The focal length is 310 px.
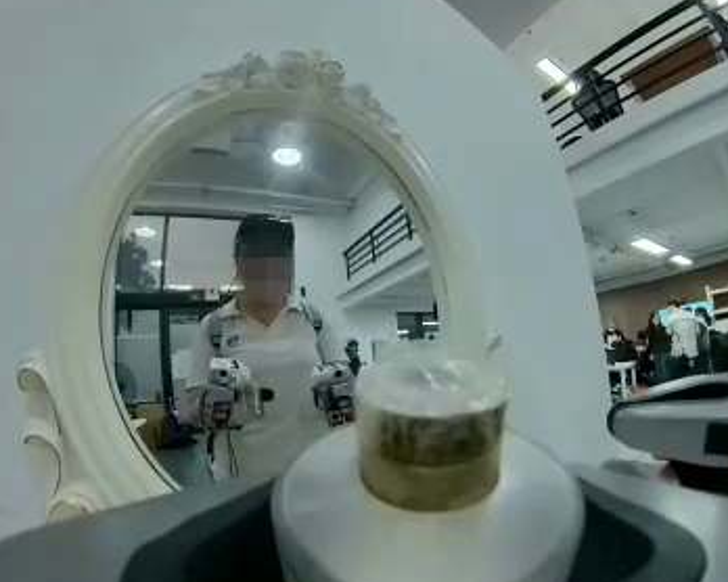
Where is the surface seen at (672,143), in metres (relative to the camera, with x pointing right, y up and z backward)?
(2.348, 1.229, -1.659)

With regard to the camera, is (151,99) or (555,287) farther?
(555,287)

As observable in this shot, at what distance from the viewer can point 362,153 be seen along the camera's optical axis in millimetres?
493

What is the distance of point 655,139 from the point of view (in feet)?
5.810

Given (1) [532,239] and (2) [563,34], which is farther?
(2) [563,34]

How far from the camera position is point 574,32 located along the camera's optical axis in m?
3.318

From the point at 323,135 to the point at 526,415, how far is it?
1.937 feet

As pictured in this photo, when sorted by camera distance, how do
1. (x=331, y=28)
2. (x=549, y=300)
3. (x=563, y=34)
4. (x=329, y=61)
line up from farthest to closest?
(x=563, y=34), (x=549, y=300), (x=331, y=28), (x=329, y=61)

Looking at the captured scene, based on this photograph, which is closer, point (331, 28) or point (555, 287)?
point (331, 28)

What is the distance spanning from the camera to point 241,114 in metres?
0.402

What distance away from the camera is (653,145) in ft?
5.896

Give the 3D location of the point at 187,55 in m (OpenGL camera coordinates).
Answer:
(-0.258, 0.329, -0.372)

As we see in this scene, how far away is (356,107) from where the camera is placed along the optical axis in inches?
17.82

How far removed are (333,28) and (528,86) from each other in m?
0.777

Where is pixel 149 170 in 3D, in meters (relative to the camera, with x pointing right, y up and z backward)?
(-0.251, 0.140, -0.332)

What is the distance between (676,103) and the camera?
1536 millimetres

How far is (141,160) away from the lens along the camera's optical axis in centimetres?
31.7

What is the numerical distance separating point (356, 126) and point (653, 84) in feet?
11.470

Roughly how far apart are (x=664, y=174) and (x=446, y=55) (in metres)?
2.854

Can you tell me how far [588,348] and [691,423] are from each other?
710mm

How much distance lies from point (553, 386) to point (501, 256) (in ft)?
0.964

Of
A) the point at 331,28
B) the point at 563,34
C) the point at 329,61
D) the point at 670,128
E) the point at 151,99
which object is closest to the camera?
the point at 151,99

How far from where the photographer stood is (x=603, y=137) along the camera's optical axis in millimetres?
2144
